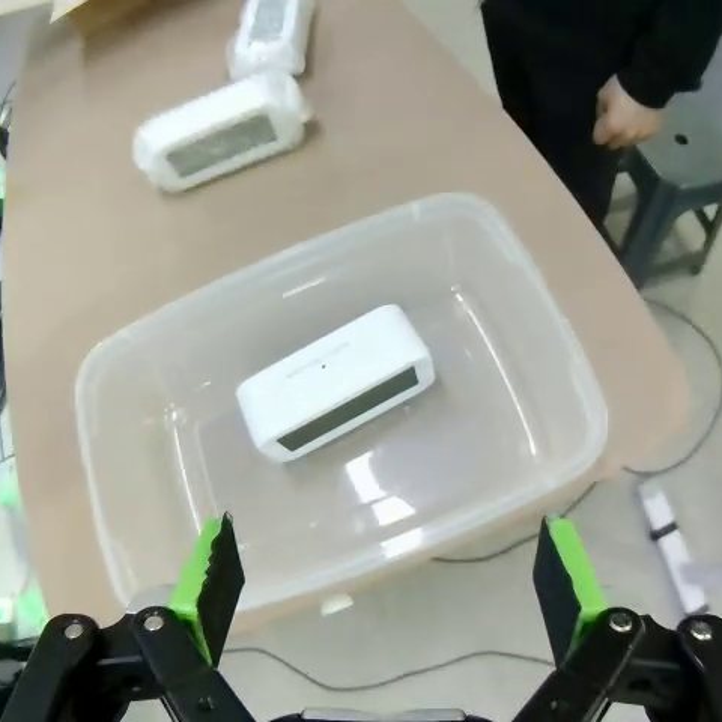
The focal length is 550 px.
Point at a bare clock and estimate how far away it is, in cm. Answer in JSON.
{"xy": [336, 381], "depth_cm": 36.1}
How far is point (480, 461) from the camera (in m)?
0.398
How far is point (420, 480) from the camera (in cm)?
40.2
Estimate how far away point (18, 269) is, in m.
0.562
